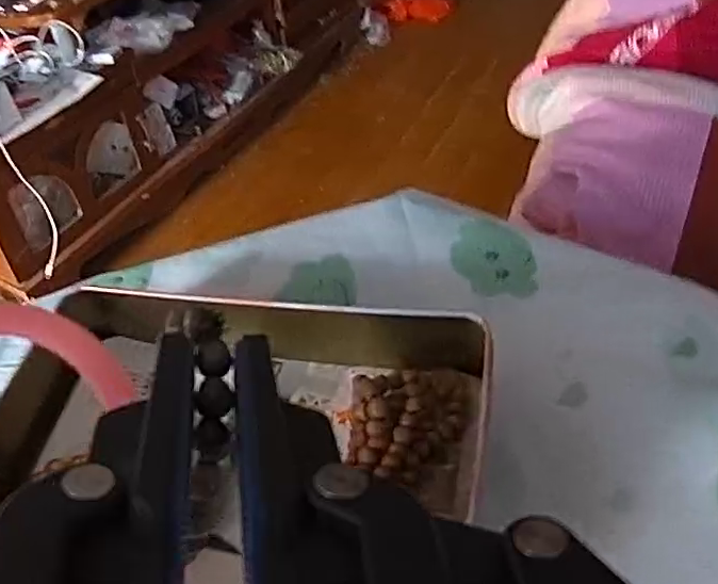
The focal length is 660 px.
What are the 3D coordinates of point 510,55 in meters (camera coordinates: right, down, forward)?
(0.491, -0.695, 1.882)

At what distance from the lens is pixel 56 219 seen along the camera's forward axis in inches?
45.97

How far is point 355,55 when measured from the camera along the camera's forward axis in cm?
198.1

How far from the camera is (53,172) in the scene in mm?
1126

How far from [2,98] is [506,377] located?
99.9cm

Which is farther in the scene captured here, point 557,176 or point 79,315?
point 557,176

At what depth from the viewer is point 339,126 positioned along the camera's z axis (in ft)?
5.463

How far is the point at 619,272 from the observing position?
1.053 ft

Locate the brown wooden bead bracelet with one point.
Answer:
(213, 393)

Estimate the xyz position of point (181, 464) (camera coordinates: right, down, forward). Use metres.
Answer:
(-0.024, 0.024, 0.087)

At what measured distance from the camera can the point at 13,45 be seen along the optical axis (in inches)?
44.40

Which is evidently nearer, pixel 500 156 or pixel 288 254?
pixel 288 254

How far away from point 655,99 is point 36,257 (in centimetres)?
109.9

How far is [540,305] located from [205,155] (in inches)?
51.83

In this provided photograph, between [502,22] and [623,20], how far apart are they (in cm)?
145.7

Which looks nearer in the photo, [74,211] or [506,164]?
[74,211]

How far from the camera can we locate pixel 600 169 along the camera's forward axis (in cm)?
48.8

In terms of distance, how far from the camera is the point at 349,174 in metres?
1.507
